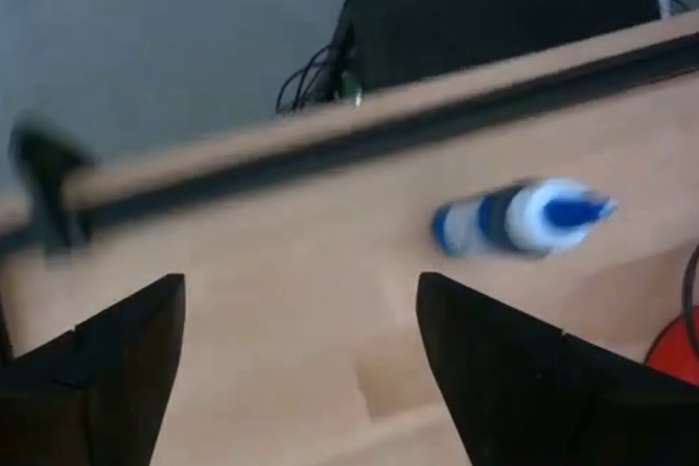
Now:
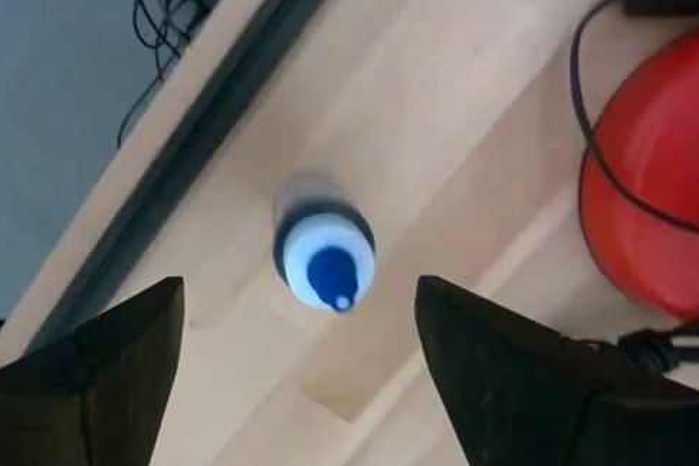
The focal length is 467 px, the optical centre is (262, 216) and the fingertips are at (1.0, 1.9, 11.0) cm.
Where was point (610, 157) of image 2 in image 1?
[697, 331]
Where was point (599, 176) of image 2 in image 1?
[681, 338]
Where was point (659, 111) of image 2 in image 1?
out of view
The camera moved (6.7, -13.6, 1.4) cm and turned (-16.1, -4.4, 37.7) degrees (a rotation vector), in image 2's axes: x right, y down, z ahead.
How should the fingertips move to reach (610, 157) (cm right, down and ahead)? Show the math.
In image 1: (697, 331)
Lens distortion: small
With the camera's turn undone = (697, 331) rotated by (16.1, 4.4, -37.7) degrees = (729, -132)
Parallax in y = -132 - 157 = -289 px
Pixels from centre = -132 - 216 = -348 px
Depth = (focal length × move down - pixels from centre × move ahead) / parallax = (467 × (-13.6) - (-348) × 1.4) / (-289) = (-6351.2 - (-487.2)) / (-289) = -5864 / (-289) = 20.3 cm
Right of the camera ≈ 15.3 cm
Down from the camera ≈ -2.6 cm
From the fingertips = (right, down, depth) - fingertips = (15.3, -2.6, 20.3) - (1.0, 1.9, 11.0) = (14.3, -4.5, 9.3) cm
Between the fingers? no
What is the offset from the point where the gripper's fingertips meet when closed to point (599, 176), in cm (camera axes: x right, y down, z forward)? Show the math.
In image 1: (681, 338)
Lens distortion: small
With the camera's turn undone = (681, 338) rotated by (16.1, 4.4, -37.7) degrees = (715, -112)
Parallax in y = -112 - 176 = -288 px
Pixels from centre = -112 - 216 = -328 px
Depth = (focal length × move down - pixels from centre × move ahead) / parallax = (467 × (-13.6) - (-328) × 1.4) / (-288) = (-6351.2 - (-459.2)) / (-288) = -5892 / (-288) = 20.5 cm
Right of the camera = (x - centre x) × depth / focal length = (599 - 262) × 20.5 / 467 = 14.8 cm
Down from the camera = (y - centre y) × depth / focal length = (176 - 216) × 20.5 / 467 = -1.8 cm
From the fingertips = (right, down, depth) - fingertips = (14.8, -1.8, 20.5) - (1.0, 1.9, 11.0) = (13.8, -3.7, 9.5) cm
Between the fingers? no
